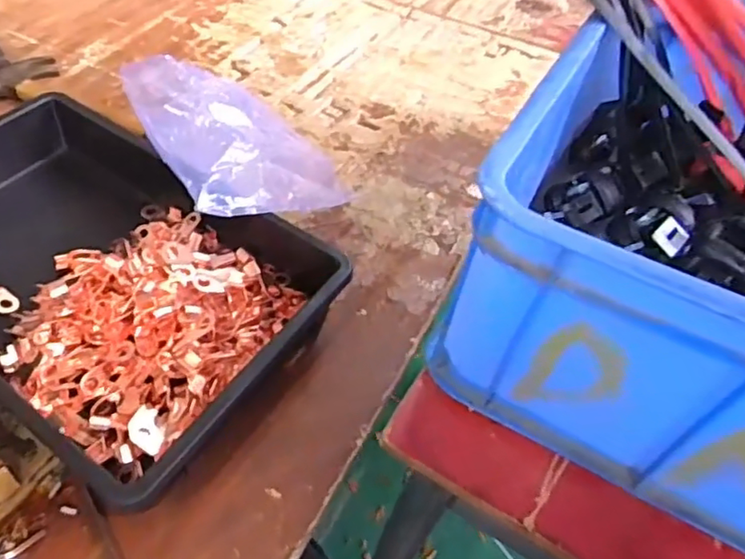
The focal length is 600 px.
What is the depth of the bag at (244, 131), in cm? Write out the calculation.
Endpoints: (128, 64), (304, 212)
Actual size ≈ 22.3 cm
Size in pixels = √((304 - 128)² + (212 - 64)²) = 230 px
Depth = focal length × actual size / size in pixels = 600 × 22.3 / 230 = 58.2 cm
